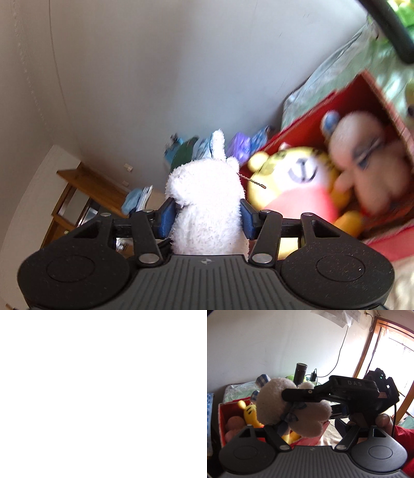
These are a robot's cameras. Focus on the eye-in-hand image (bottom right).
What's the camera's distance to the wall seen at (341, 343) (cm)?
92.4 centimetres

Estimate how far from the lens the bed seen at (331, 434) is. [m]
0.400 metres

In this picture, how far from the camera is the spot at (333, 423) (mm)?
469 millimetres

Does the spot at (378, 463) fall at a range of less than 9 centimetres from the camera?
yes

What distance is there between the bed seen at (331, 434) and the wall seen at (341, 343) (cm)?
94.5 centimetres

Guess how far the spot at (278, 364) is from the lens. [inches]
25.2 inches

